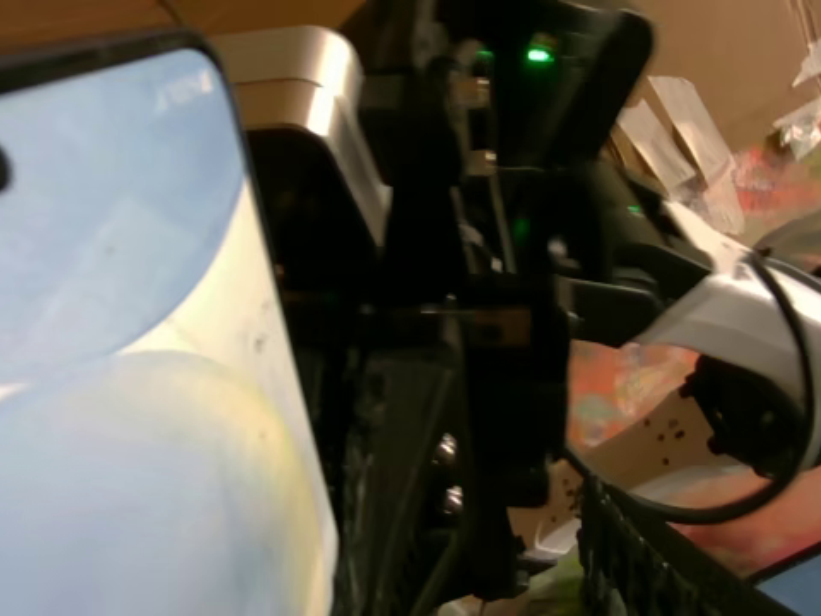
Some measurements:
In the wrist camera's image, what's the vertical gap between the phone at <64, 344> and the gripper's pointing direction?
Move 5.2 cm up.
